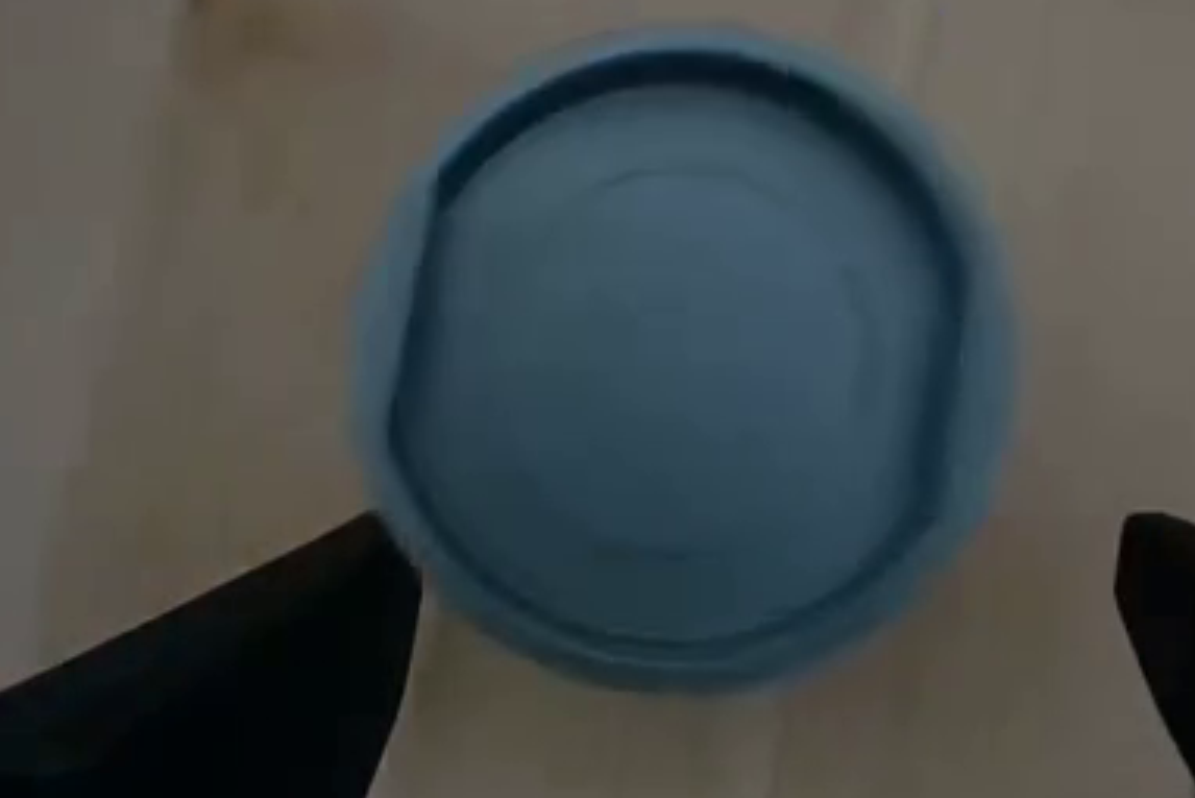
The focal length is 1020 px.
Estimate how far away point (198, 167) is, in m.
0.129
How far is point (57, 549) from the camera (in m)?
0.126
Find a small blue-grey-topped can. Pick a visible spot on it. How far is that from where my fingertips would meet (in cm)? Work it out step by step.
Where the fingertips would meet: pixel (788, 565), depth ≈ 11.0 cm
Small blue-grey-topped can: pixel (683, 317), depth ≈ 10.8 cm
Ahead = object depth − fingertip depth = 10.8 − 11.0 = -0.2 cm
Right of the fingertips ≈ -1.1 cm
Down from the fingertips ≈ -2.7 cm
Straight-line distance = √(ahead² + right² + down²) = √((-0.2)² + (-1.1)² + (-2.7)²) = 2.9 cm
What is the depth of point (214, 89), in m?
0.129
